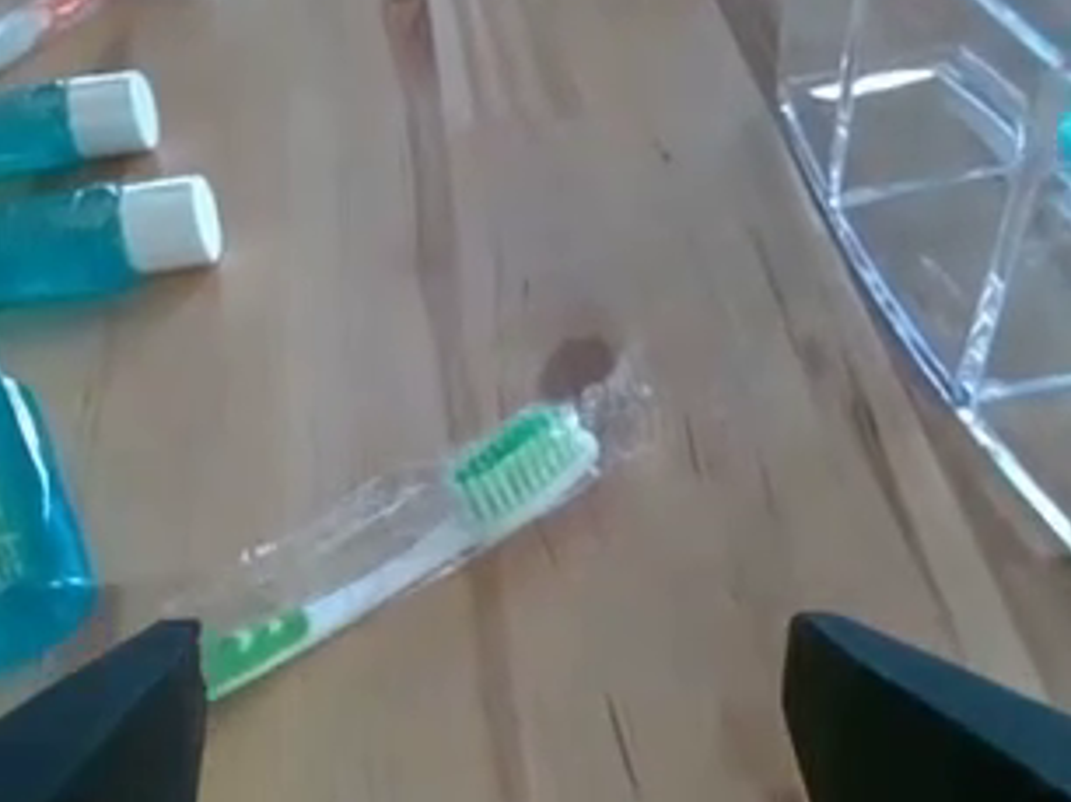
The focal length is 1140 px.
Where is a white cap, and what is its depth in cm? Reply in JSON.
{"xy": [110, 99], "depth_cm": 32.4}
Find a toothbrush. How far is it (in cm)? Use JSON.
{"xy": [512, 478], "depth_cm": 21.4}
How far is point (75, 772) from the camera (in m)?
0.07
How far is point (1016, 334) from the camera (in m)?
0.24
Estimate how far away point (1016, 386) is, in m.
0.23
